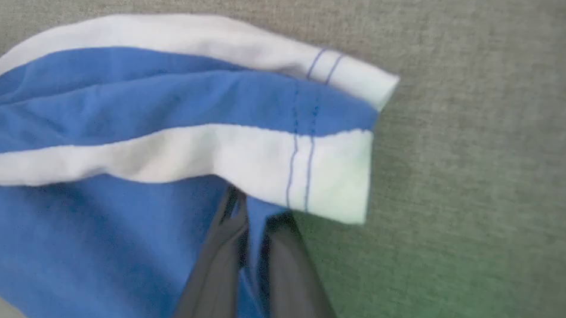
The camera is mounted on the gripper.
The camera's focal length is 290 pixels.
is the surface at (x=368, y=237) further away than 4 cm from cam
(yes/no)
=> yes
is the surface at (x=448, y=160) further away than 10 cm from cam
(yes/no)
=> no
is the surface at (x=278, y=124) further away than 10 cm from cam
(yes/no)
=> no
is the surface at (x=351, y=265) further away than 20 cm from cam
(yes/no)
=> no
